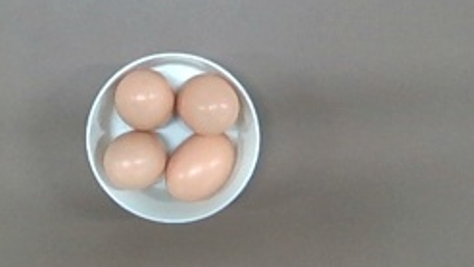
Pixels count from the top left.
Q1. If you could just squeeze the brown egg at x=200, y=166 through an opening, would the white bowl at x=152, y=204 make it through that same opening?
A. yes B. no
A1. B. no

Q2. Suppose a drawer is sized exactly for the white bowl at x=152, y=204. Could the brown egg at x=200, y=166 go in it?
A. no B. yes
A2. B. yes

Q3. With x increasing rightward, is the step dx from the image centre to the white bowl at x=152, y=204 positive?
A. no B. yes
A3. A. no

